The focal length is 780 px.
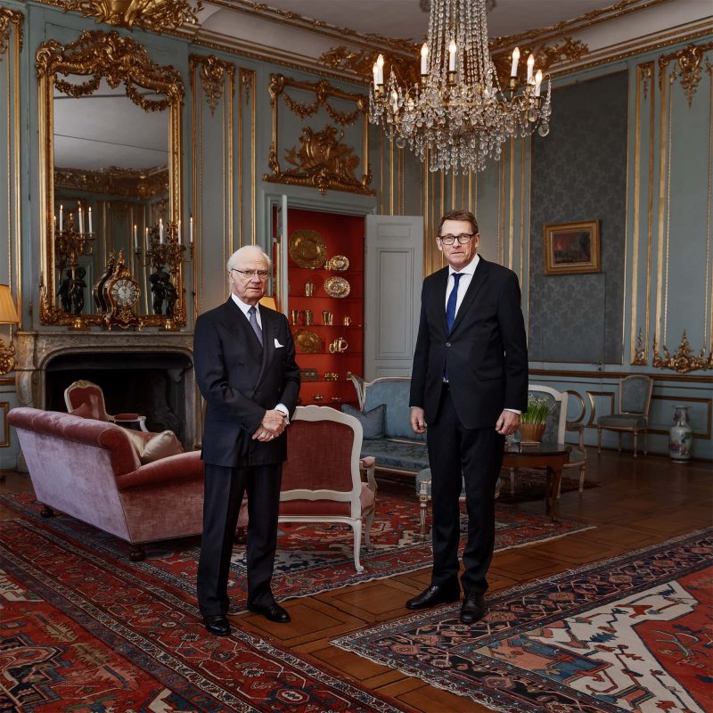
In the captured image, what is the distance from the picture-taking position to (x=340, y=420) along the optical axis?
3639 mm

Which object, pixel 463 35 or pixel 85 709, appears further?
pixel 463 35

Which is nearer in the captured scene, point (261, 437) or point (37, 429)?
point (261, 437)

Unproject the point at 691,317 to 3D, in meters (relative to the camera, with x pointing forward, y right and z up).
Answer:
(7.02, 3.03, 0.35)

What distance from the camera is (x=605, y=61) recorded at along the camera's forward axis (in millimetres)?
7570

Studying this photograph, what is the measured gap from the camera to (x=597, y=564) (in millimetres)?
3730

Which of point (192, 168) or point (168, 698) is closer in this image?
point (168, 698)

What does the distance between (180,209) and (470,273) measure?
4659 mm

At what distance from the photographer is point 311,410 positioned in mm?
3643

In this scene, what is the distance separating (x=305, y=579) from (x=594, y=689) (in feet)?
4.76

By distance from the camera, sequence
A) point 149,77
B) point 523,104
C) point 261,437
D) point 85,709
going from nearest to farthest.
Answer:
point 85,709 < point 261,437 < point 523,104 < point 149,77

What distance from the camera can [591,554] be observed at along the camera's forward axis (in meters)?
3.91

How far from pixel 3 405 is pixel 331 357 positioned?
3.45 meters

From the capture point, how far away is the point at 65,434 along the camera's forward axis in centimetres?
391

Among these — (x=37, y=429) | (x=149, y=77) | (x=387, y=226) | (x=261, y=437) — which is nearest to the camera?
(x=261, y=437)

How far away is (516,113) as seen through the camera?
5750mm

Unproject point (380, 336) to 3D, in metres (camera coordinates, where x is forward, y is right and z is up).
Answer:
(8.17, 0.25, 0.21)

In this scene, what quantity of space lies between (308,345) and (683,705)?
620cm

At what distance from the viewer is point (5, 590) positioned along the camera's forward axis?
329cm

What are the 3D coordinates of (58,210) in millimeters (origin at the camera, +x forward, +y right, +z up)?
(6254, -2403, 1175)

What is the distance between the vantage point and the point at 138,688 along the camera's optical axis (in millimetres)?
2344

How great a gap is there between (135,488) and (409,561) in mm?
1363

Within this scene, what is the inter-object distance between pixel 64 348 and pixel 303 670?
438 centimetres
